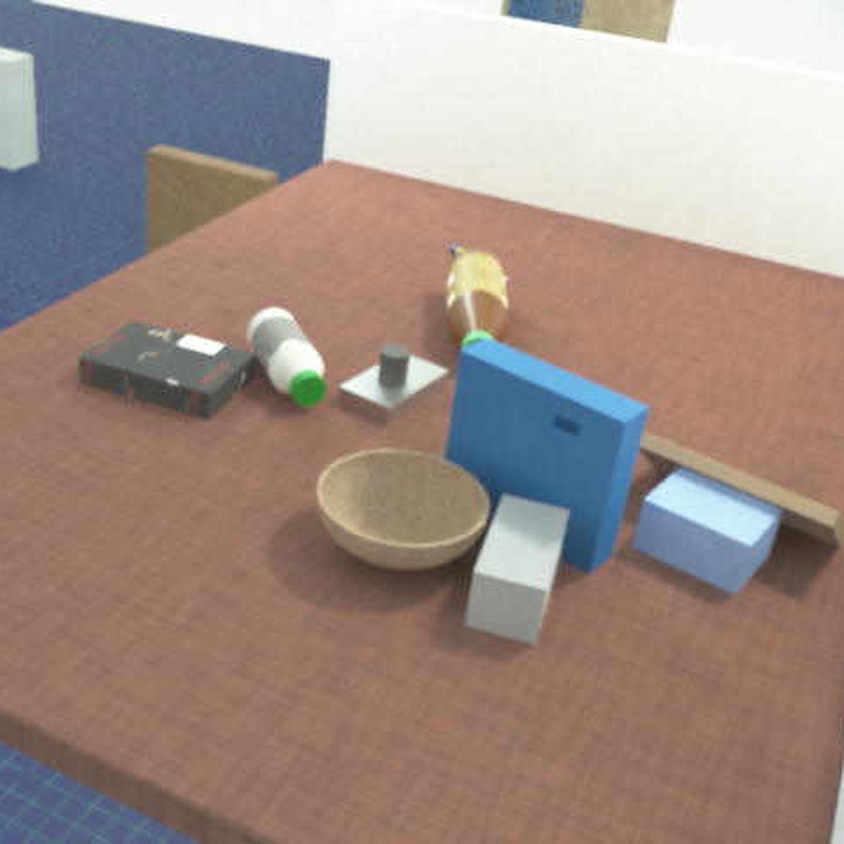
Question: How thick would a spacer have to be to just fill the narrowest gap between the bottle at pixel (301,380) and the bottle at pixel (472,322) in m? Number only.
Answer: 0.14

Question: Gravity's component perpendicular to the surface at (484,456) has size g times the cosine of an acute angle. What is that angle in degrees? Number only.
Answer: 90

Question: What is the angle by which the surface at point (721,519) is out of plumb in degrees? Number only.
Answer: 90

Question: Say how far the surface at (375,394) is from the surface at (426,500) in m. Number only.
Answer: 0.16

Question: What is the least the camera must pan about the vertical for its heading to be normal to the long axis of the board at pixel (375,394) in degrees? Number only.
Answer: 56

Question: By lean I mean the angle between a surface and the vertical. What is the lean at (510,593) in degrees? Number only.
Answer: 0

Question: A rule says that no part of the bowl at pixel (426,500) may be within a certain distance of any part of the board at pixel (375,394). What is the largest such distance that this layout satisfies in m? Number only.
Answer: 0.12

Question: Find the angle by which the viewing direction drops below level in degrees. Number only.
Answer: 30

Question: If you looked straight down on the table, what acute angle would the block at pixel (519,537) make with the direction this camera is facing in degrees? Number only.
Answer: 11

